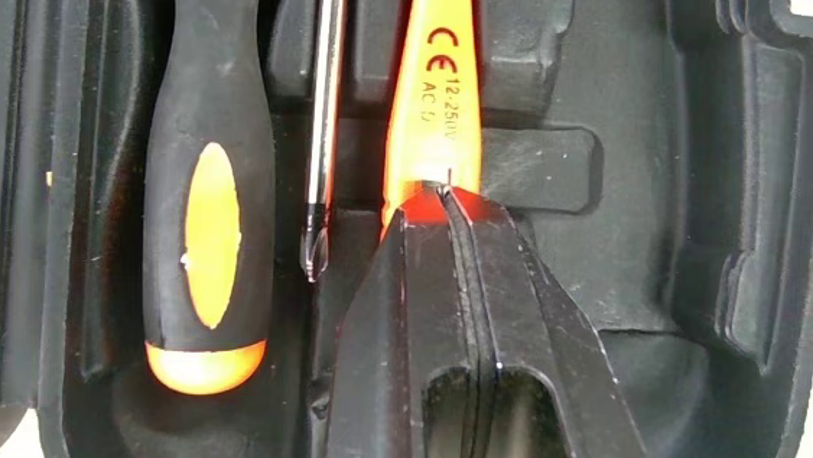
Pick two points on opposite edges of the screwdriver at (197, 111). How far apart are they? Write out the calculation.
Actual size ≈ 1.9 cm
Endpoints: (155, 111), (267, 111)
Apparent size = 267 - 155 = 112 px
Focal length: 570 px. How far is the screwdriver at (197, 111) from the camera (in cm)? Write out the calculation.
Distance = focal length × actual size / apparent size = 570 × 1.9 / 112 = 9.7 cm
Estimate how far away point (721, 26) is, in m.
0.12
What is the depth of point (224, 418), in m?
0.11
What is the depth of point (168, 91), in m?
0.10
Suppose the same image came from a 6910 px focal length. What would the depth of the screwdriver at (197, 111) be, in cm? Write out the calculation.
Distance = focal length × actual size / apparent size = 6910 × 1.9 / 112 = 117.2 cm
